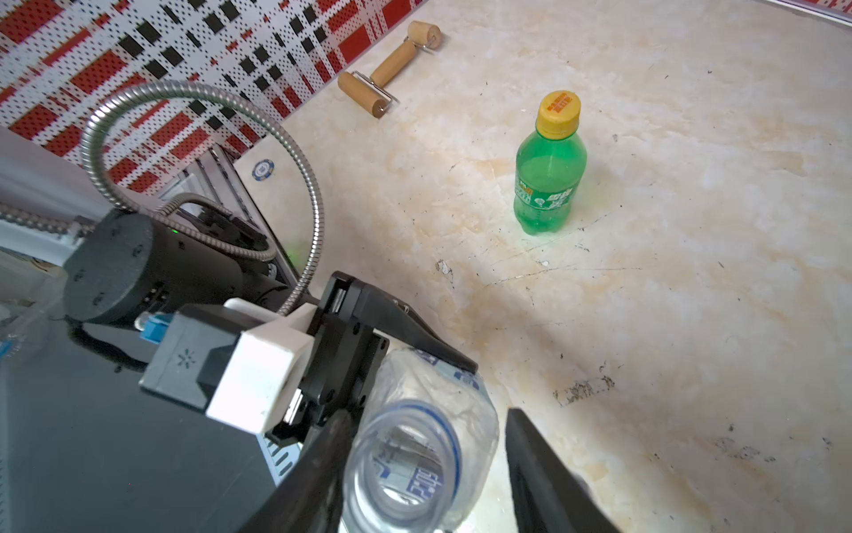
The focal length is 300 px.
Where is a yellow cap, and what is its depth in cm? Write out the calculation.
Pixel: (557, 123)
Endpoints: (538, 112), (578, 117)
Size in the image = sqrt((578 - 538)**2 + (117 - 112)**2) = 40 px
Actual size ~ 2.9 cm
Distance = focal length * actual size / size in the image = 300 * 2.9 / 40 = 21.8 cm
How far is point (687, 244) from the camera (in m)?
0.32
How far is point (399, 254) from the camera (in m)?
0.40
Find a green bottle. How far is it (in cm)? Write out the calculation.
Pixel: (551, 152)
Endpoints: (518, 151), (582, 174)
Size in the image = sqrt((582 - 518)**2 + (174 - 151)**2) = 68 px
Actual size ~ 6.0 cm
Distance = focal length * actual size / size in the image = 300 * 6.0 / 68 = 26.5 cm
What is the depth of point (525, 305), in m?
0.34
